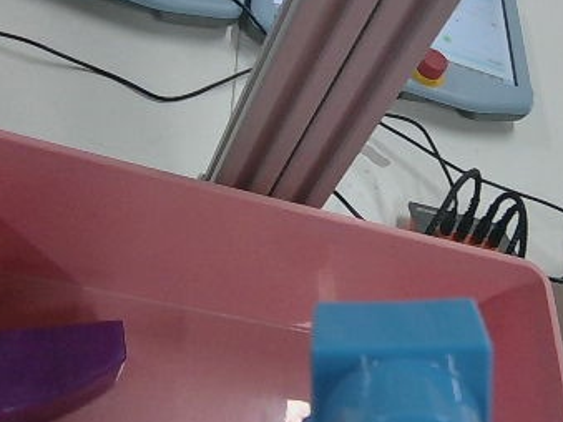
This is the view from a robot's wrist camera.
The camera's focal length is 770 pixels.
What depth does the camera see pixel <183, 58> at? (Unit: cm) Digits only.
67.8
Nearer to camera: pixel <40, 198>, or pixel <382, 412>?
pixel <382, 412>
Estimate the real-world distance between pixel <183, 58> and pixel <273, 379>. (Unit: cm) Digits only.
35.1
